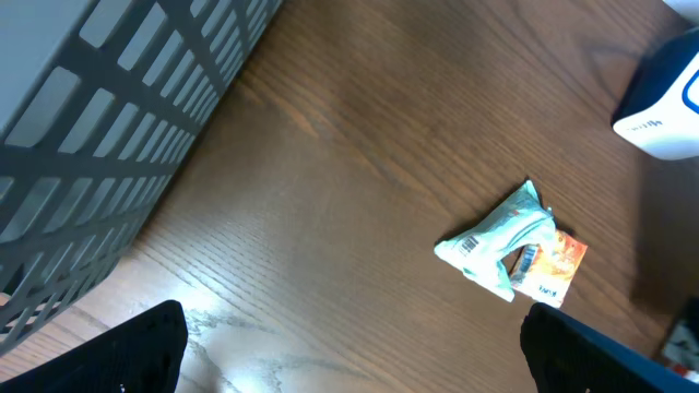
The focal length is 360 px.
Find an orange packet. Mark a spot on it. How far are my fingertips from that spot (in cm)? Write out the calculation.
Where the fingertips would meet: at (348, 322), depth ≈ 9.5 cm
Orange packet: at (542, 274), depth ≈ 36.2 cm
Forward = object depth − fingertip depth = 36.2 − 9.5 = 26.7 cm
Right of the fingertips ≈ 19.7 cm
Down from the fingertips ≈ 4.6 cm
Distance = √(forward² + right² + down²) = √(26.7² + 19.7² + 4.6²) = 33.5 cm
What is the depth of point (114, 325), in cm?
32.1
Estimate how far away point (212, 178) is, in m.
0.333
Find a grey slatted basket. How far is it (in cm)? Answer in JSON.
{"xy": [98, 134], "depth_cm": 14.7}
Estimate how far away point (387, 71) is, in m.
0.359
